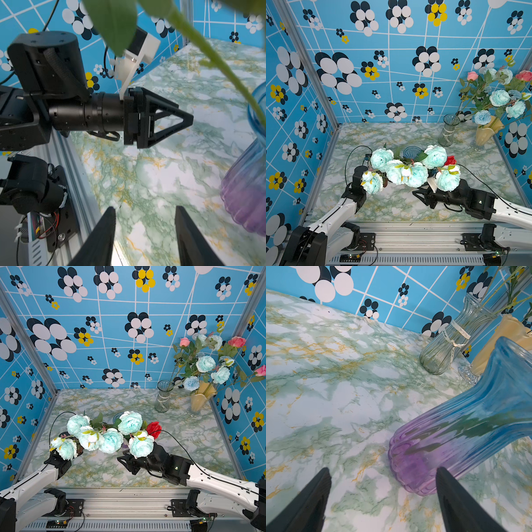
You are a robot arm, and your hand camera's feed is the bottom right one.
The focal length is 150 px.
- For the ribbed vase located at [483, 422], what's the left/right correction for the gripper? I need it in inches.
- right by 4 inches
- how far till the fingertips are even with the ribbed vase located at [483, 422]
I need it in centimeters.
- about 6 centimeters
